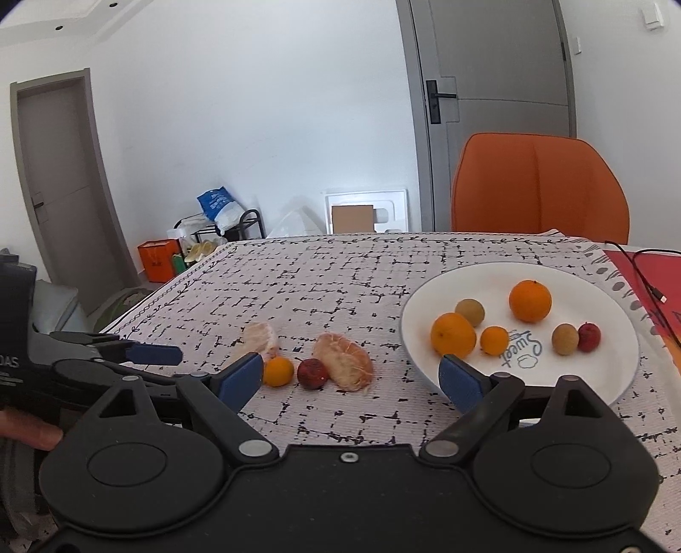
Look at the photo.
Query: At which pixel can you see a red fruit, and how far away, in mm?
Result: (x=312, y=373), 240 mm
